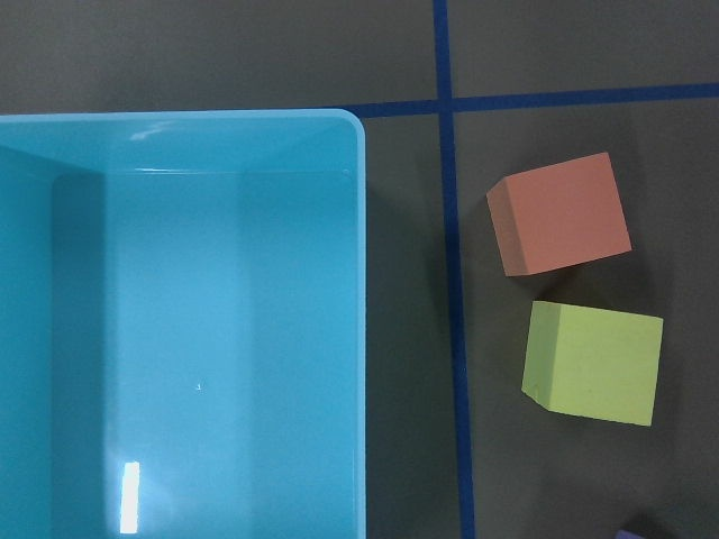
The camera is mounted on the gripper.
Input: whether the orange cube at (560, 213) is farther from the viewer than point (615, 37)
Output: no
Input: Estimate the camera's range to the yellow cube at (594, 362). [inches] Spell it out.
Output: twelve inches
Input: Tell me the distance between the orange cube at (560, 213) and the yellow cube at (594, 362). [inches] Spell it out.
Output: four inches
